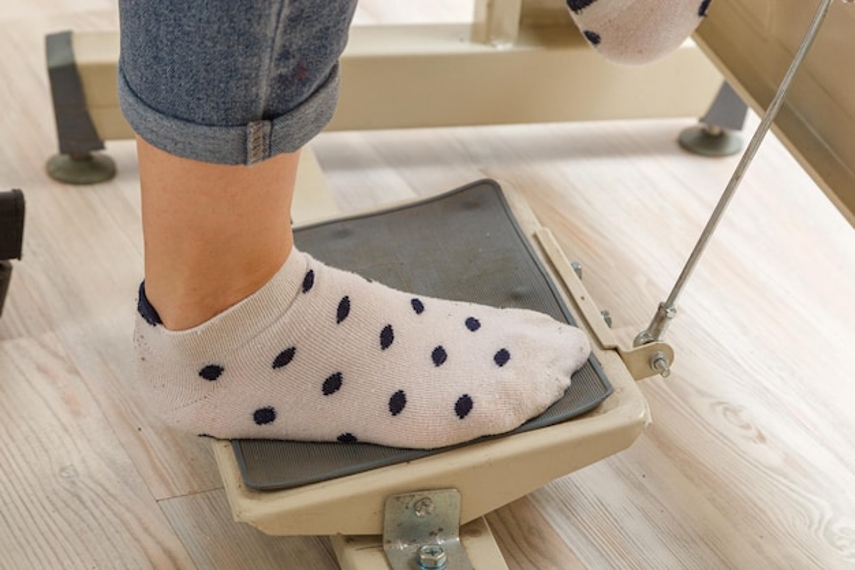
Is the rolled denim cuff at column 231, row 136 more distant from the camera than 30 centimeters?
Yes
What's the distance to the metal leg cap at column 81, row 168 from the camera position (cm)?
About 130.9 centimeters
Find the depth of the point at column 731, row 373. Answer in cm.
About 115.4 centimeters
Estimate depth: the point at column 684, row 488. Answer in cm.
About 105.9 centimeters
